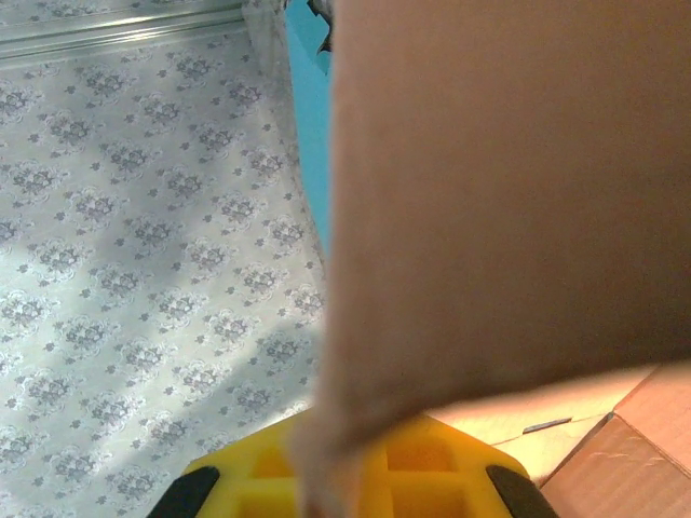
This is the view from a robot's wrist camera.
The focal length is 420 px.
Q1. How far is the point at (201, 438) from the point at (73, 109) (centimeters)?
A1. 52.1 centimetres

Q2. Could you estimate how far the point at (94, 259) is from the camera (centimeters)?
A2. 60.7 centimetres

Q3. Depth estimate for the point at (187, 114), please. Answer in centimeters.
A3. 64.8 centimetres

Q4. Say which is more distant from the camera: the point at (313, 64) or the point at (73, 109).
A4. the point at (73, 109)

